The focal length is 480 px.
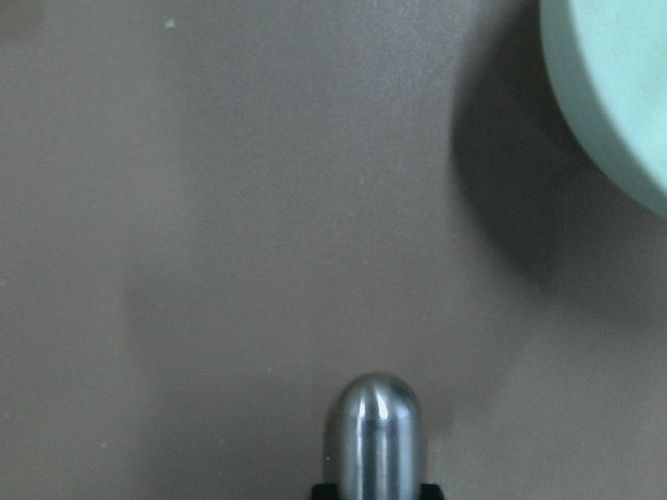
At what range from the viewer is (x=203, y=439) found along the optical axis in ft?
0.53

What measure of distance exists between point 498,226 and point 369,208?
4.2 cm

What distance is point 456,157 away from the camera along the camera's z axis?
15.5cm

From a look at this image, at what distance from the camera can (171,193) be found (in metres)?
0.16

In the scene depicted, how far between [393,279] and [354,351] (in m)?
0.03

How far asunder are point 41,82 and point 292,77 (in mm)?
81

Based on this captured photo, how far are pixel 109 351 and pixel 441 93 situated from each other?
5.42 inches

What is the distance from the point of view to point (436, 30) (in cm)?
15.3

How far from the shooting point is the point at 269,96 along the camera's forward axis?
0.15 m

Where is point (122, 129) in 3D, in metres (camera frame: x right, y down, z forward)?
(-0.069, -0.038, 0.156)

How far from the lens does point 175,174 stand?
156mm

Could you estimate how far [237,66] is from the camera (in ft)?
0.51

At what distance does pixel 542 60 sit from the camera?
15.3 cm

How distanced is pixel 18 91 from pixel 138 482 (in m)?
0.14

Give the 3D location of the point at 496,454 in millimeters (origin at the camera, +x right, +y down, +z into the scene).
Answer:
(54, 69, 161)

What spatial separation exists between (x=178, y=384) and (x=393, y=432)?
72 mm

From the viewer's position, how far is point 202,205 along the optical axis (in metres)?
0.16

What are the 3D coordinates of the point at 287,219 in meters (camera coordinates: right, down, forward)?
(-0.016, -0.010, 0.157)
